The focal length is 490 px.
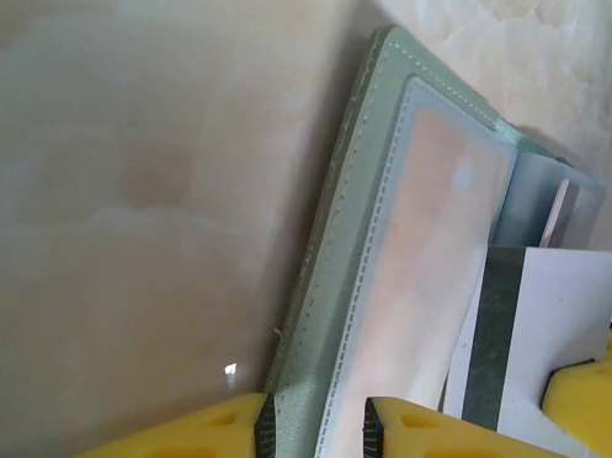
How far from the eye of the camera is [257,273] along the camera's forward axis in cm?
9.2

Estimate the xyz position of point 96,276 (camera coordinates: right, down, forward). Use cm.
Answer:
(-3.1, 0.7, 7.2)

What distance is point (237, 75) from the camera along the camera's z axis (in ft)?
0.26

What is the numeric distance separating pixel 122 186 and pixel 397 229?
0.189ft

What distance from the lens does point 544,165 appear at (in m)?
0.14

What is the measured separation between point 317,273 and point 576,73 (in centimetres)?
13.4

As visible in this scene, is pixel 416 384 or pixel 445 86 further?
pixel 416 384

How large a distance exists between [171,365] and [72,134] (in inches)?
1.64

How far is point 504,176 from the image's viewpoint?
0.13 meters

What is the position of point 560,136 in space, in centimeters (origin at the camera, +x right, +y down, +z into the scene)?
(9.2, -3.3, 17.2)

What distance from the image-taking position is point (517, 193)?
136 mm

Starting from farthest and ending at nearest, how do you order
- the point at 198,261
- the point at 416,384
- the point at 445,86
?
the point at 416,384
the point at 445,86
the point at 198,261

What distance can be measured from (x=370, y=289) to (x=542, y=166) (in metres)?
0.07

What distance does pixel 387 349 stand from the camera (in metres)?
0.11

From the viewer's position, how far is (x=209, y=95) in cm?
7.7

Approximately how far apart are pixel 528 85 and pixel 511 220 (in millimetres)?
43

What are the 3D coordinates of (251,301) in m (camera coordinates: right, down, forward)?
(-0.010, 0.014, 0.093)

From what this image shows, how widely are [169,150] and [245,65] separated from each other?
1.9cm

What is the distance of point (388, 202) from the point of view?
10.1 cm

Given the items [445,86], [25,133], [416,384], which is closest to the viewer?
[25,133]

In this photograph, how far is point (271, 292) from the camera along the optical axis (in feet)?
0.31

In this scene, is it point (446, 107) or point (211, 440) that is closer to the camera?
point (211, 440)

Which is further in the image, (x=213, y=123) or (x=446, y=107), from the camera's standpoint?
(x=446, y=107)
